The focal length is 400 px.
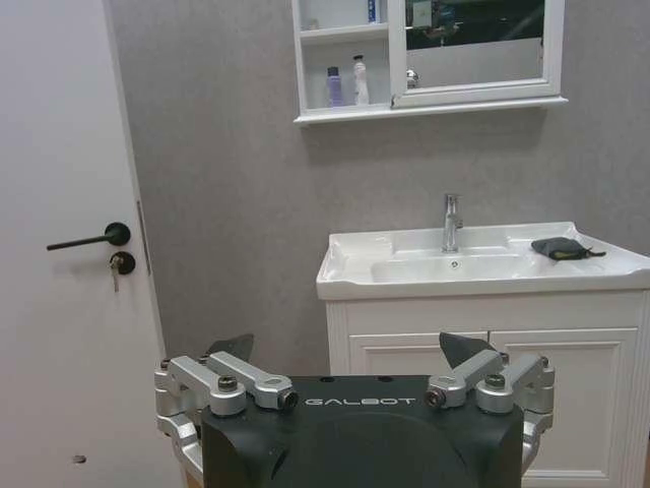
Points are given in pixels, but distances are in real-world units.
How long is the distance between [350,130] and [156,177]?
694 millimetres

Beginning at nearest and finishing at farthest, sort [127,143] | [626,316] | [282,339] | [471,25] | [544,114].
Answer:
[127,143] < [626,316] < [471,25] < [544,114] < [282,339]

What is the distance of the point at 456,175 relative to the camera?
1304 mm

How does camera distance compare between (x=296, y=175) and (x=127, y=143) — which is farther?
(x=296, y=175)

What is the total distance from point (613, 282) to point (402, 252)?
59.1 centimetres

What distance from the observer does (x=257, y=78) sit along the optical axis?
50.94 inches

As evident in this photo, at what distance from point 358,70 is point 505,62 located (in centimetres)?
42.3

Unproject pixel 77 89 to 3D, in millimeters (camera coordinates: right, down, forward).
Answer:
(-499, -319, 797)

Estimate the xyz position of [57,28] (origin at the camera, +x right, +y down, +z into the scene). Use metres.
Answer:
(-0.523, -0.428, 0.773)

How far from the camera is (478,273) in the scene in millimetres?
1224

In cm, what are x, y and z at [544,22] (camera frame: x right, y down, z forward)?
(60.2, -62.2, 109.2)

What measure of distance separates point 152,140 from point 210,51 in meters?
0.358

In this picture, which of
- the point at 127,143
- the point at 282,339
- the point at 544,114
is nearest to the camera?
the point at 127,143

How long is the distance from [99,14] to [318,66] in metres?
0.654

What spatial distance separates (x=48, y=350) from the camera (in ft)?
2.938

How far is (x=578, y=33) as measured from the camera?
3.879 ft

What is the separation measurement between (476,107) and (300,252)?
72.2cm

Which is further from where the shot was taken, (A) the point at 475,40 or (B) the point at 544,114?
(B) the point at 544,114

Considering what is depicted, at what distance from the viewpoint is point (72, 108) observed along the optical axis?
31.62 inches

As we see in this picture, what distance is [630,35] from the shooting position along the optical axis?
3.847ft

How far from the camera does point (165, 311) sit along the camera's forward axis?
58.77 inches

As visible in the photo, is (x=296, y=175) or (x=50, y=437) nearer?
(x=50, y=437)

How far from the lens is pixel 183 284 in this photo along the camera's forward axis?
4.851 ft
